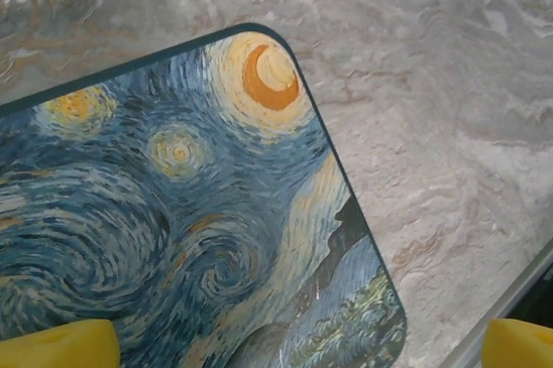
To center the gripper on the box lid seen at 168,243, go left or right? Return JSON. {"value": "left"}
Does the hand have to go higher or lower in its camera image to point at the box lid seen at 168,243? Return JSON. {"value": "up"}
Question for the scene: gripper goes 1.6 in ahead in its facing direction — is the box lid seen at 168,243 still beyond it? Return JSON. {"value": false}
